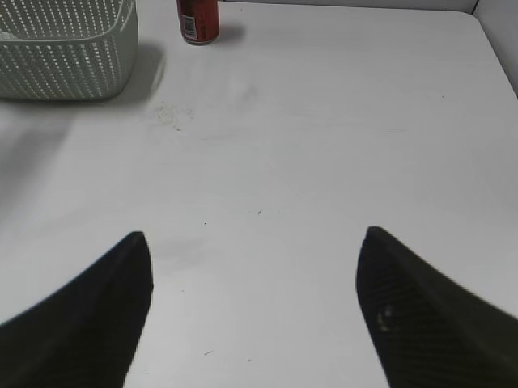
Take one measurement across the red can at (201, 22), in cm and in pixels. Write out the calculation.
Real size ≈ 5.3 cm
Opposite edges: (180, 22), (218, 22)
Apparent size = 218 - 180 = 38 px
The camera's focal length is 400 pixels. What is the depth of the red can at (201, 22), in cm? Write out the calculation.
Depth = focal length · real size / apparent size = 400 · 5.3 / 38 = 55.8 cm
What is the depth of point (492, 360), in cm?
5.9
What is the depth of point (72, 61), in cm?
41.7
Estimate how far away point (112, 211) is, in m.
0.383
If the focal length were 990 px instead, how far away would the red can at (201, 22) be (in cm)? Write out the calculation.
Depth = focal length · real size / apparent size = 990 · 5.3 / 38 = 138.1 cm
